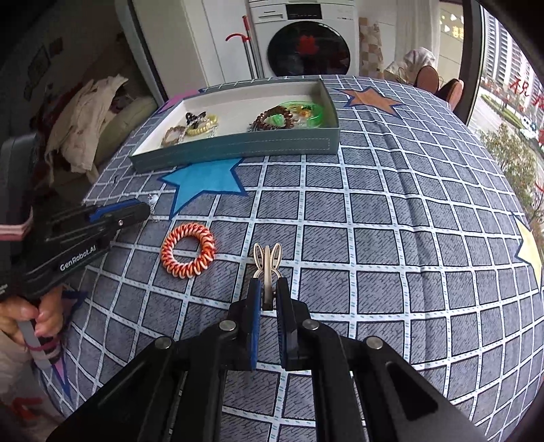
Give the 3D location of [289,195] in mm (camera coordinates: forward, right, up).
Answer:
(200, 22, 36)

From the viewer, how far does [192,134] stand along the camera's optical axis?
0.975 feet

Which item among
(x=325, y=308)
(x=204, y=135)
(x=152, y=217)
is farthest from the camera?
(x=204, y=135)

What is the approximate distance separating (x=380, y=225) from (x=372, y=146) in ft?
0.405

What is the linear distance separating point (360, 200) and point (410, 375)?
0.543 ft

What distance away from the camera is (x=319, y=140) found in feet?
0.688

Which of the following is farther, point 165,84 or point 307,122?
point 165,84

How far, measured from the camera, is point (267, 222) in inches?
7.32

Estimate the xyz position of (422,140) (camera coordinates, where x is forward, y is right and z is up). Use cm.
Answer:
(22.4, 23.2, 13.6)

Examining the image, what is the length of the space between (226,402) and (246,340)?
0.091 meters

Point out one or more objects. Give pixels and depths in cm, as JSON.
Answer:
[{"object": "beige hair clip", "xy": [268, 262], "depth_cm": 13.6}, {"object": "teal tray", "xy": [238, 146], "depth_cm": 23.0}]

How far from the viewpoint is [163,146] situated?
0.306 metres

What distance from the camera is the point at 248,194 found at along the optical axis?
210 mm

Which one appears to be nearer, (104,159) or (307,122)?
(307,122)

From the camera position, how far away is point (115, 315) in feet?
0.507

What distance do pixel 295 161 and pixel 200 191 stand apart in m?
0.112

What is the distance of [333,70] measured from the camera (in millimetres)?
942

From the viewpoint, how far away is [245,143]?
224 millimetres
